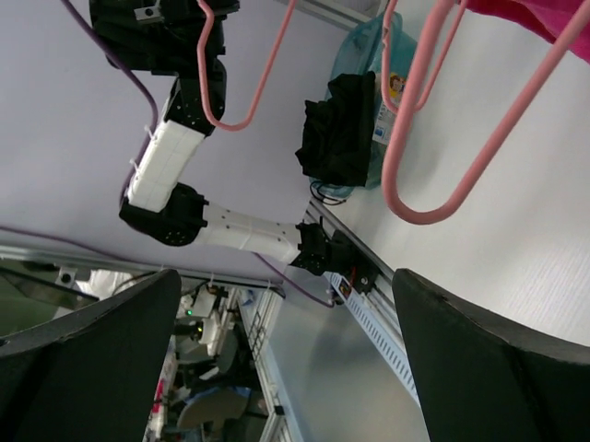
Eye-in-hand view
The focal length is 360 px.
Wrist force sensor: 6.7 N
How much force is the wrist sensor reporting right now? The wrist sensor is reporting 6.7 N.
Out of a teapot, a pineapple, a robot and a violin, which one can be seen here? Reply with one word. Robot
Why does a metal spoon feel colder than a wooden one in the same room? Metal conducts heat away from your hand faster than wood does, so it feels colder.
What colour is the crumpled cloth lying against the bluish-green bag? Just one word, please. Black
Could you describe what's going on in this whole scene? A robot arm with white links and black joints stands at the edge of a pale work surface, seen past two dark gripper fingers. Pink looped pieces that look like hangers stretch across the top, with bright pink material in the upper right corner. A bluish-green bag and some dark cloth sit near the arm, and the cluttered background is blurry.
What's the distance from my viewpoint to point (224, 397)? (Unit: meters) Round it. 2.25
